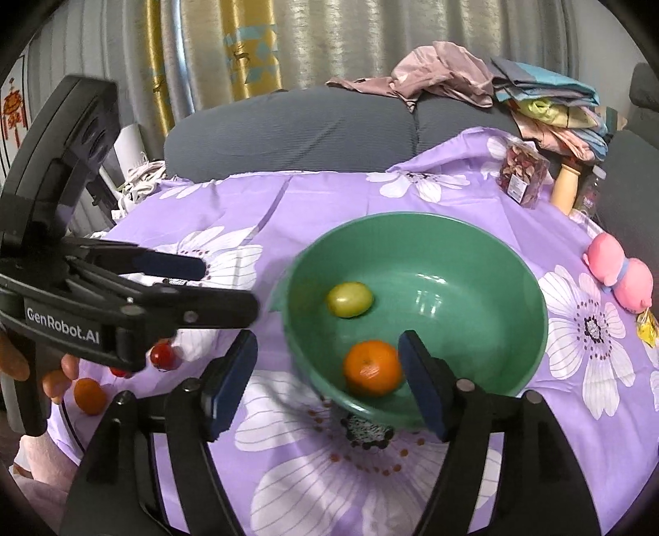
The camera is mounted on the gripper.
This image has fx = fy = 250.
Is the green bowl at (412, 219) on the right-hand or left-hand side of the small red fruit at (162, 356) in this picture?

Right

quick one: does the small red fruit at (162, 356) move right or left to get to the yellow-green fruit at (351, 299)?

Right

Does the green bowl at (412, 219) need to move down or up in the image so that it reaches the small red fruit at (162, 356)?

Down

